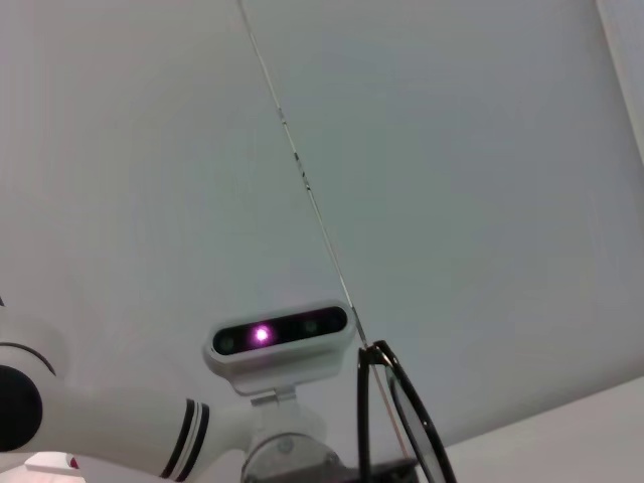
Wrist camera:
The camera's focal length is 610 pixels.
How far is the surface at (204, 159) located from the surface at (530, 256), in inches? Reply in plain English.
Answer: I'd say 16.2 inches.
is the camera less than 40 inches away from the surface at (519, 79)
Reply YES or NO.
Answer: YES
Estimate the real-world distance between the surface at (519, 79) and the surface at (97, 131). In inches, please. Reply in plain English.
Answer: ~19.3 inches
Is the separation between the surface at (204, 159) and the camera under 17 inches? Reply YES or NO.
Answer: NO
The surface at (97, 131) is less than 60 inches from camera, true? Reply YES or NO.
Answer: YES
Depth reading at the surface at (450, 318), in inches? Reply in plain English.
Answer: Depth: 30.1 inches.
